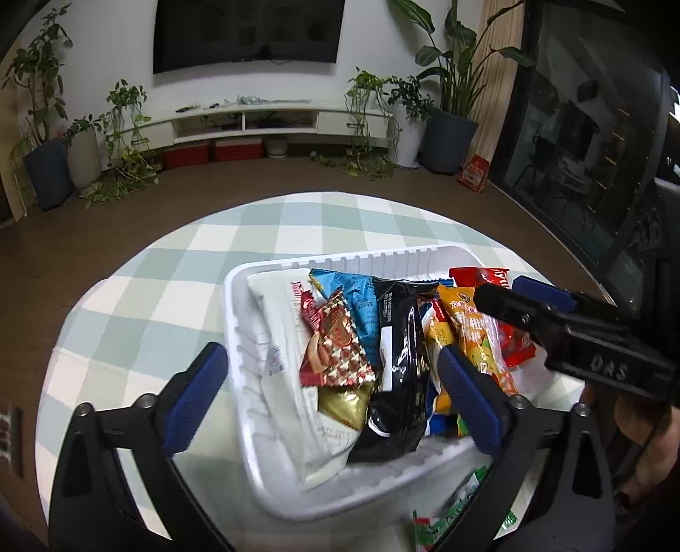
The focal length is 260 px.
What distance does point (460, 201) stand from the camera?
172.8 centimetres

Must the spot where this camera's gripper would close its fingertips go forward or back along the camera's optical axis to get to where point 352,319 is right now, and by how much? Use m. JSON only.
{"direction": "forward", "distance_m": 0.057}

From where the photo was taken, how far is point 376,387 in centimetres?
14.9

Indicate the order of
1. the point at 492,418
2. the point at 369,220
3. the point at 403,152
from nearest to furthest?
the point at 492,418, the point at 369,220, the point at 403,152

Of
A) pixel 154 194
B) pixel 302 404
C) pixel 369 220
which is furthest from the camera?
pixel 154 194

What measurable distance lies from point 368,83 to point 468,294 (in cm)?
195.9

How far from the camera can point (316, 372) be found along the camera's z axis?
142mm

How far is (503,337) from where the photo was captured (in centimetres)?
19.2

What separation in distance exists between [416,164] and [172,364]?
2.316 m

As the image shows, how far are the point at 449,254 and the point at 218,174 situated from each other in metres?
1.712

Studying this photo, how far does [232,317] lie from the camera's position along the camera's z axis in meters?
0.185

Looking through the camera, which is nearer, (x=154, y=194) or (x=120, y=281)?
(x=120, y=281)

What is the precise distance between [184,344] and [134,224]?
1376 mm

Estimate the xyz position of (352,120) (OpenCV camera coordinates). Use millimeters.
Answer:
(139, -1143, 1734)

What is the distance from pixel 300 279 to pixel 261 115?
1.950 metres

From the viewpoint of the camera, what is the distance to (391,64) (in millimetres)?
1532

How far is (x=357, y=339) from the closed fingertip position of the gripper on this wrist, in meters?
0.037

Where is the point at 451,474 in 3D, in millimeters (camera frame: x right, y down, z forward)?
(87, 150, 136)

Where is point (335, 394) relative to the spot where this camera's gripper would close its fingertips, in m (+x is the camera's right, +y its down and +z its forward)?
(0.001, 0.041, 0.020)

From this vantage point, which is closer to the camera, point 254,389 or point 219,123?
point 254,389

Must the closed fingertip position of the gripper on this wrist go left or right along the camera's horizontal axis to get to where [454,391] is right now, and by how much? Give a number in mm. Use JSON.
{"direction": "right", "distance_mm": 45}

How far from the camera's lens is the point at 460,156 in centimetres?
190.1

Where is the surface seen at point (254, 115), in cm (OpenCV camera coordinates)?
(-59.5, -118.1, 164.6)

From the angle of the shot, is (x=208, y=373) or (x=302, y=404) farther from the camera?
(x=302, y=404)

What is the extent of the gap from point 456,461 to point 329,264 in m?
0.209

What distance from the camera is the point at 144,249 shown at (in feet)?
0.873

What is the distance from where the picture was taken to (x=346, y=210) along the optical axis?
14.93 inches
